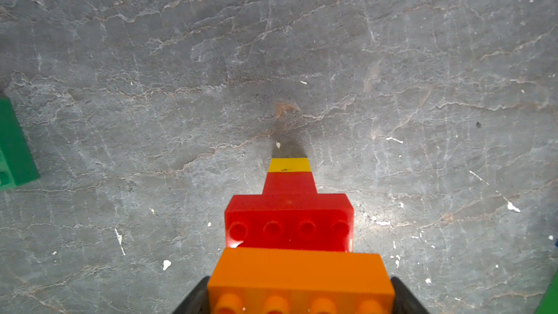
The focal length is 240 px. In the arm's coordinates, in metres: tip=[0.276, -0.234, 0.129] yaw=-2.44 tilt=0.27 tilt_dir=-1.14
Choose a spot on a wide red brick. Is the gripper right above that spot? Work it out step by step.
Wide red brick: at (288, 214)
Where the gripper would land: (300, 285)
Error right in the picture ≈ -0.003 m
Error up in the picture ≈ 0.014 m
Picture right, in the arm's axes = (cos(yaw), sin(yaw)) = (cos(-2.44), sin(-2.44)) = (-0.764, -0.645)
Picture up, in the arm's axes = (-sin(yaw), cos(yaw)) = (0.645, -0.764)
Move = error right * picture right + error up * picture up = -0.003 * (-0.764, -0.645) + 0.014 * (0.645, -0.764) = (0.011, -0.009) m
Goal = tip + move = (0.276, -0.234) + (0.011, -0.009) = (0.287, -0.243) m
Length of the move = sqrt(0.011^2 + (-0.009)^2) = 0.014 m
Lined up (within 0.02 m)? 0.014 < 0.02, so yes
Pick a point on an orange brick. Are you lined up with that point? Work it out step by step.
Orange brick: at (301, 274)
Where the gripper would land: (300, 285)
Error right in the picture ≈ 0.000 m
Error up in the picture ≈ 0.011 m
Picture right, in the arm's axes = (cos(yaw), sin(yaw)) = (cos(-2.44), sin(-2.44)) = (-0.764, -0.645)
Picture up, in the arm's axes = (-sin(yaw), cos(yaw)) = (0.645, -0.764)
Move = error right * picture right + error up * picture up = 0.000 * (-0.764, -0.645) + 0.011 * (0.645, -0.764) = (0.007, -0.008) m
Goal = tip + move = (0.276, -0.234) + (0.007, -0.008) = (0.283, -0.242) m
Length of the move = sqrt(0.007^2 + (-0.008)^2) = 0.011 m
Lined up (within 0.02 m)? 0.011 < 0.02, so yes
